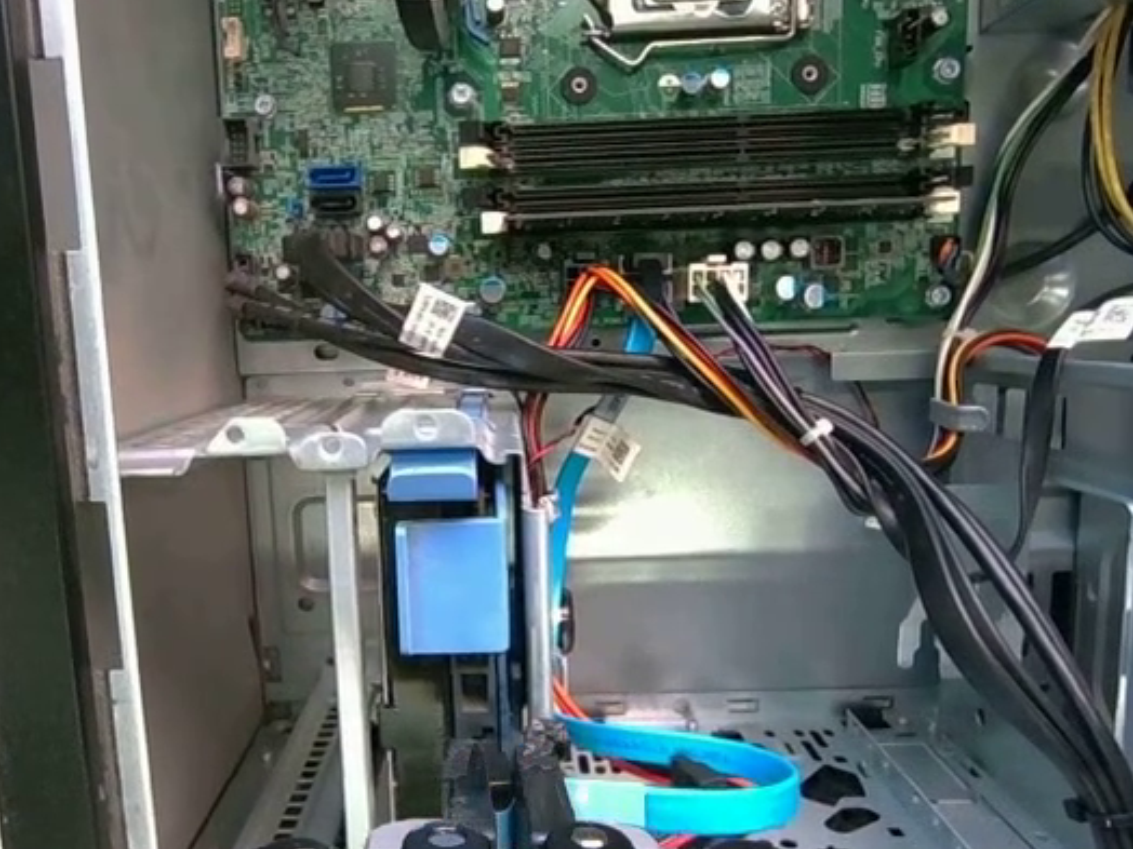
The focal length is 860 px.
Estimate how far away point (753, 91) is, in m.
0.279
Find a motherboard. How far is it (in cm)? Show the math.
Location: (524, 98)
Edges: (223, 124), (969, 124)
Apparent size = 969 − 223 = 746 px
Physical size ≈ 23.7 cm
Distance = focal length × physical size ÷ apparent size = 860 × 23.7 ÷ 746 = 27.3 cm
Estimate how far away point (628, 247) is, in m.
0.285
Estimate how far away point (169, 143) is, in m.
0.245
